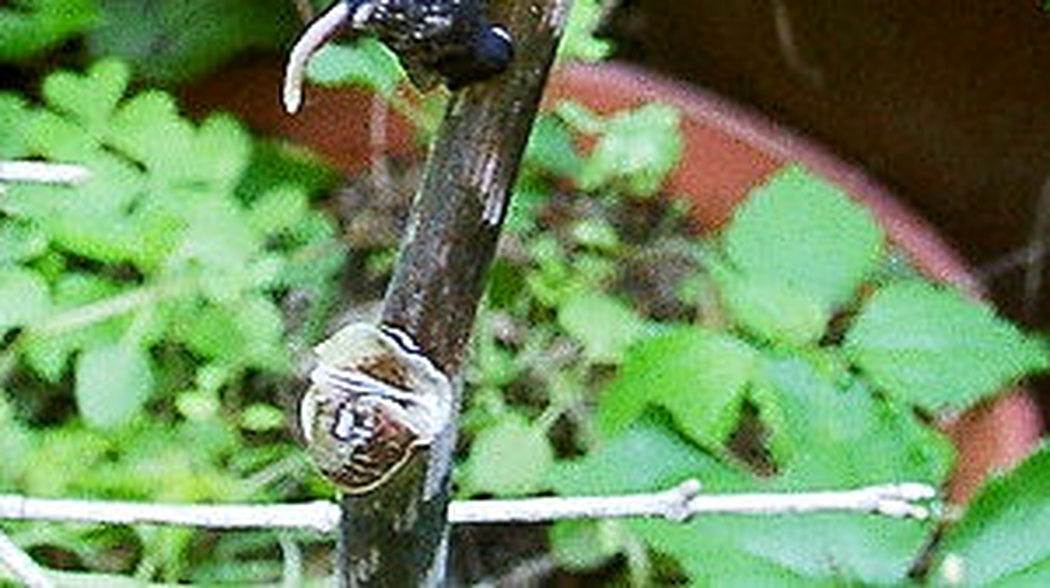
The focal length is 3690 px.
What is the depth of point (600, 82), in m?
0.577
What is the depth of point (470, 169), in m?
0.268
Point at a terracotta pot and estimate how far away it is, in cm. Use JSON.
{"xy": [694, 180], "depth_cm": 57.7}
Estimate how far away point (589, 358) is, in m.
0.532
